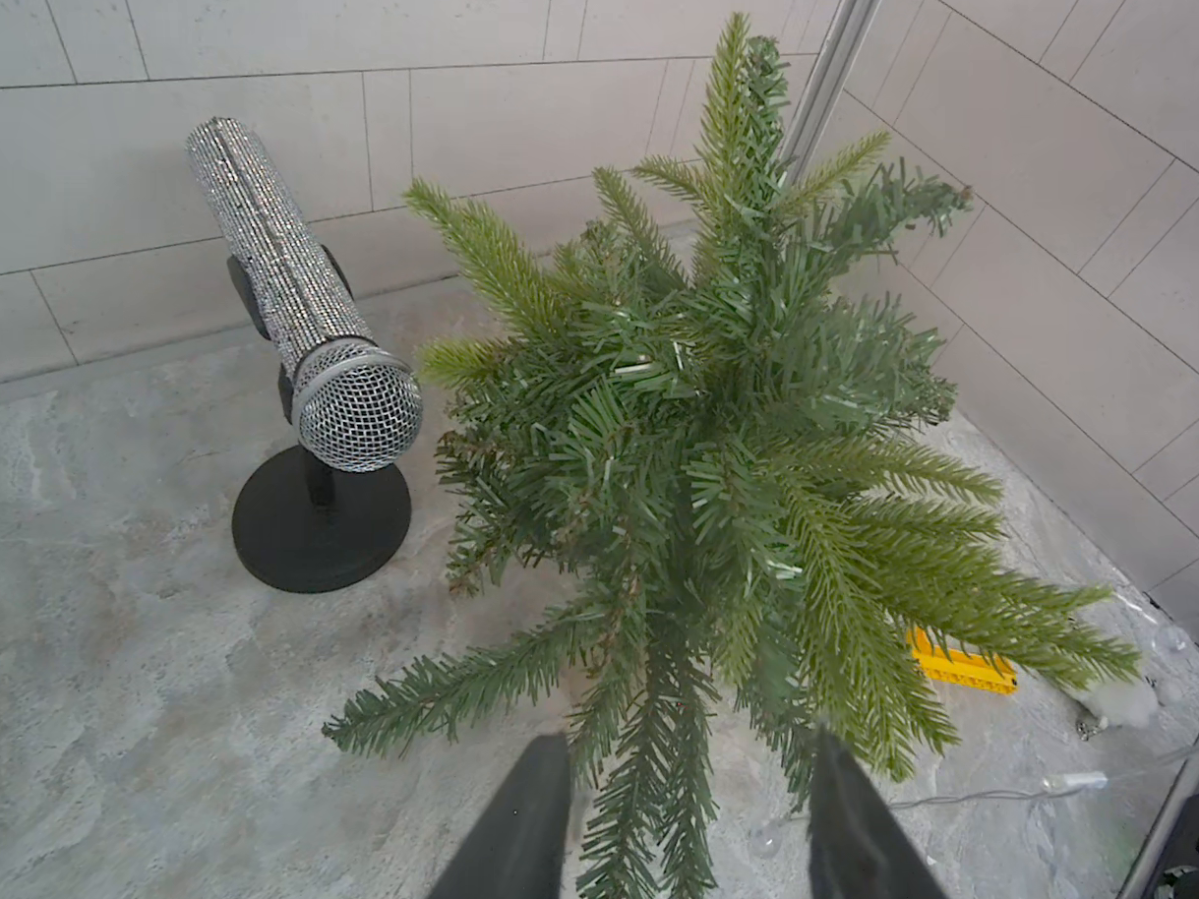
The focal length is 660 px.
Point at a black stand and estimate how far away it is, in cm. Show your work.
Location: (320, 525)
Edges: (234, 506), (400, 541)
Apparent size = sqrt((400 - 234)^2 + (541 - 506)^2) = 170 px
Actual size ≈ 11.2 cm
Depth = focal length * actual size / apparent size = 660 * 11.2 / 170 = 43.5 cm
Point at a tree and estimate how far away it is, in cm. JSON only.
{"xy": [681, 451], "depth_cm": 24.8}
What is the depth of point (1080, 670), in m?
0.24
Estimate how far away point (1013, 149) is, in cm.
70.7
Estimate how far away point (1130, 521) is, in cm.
72.4
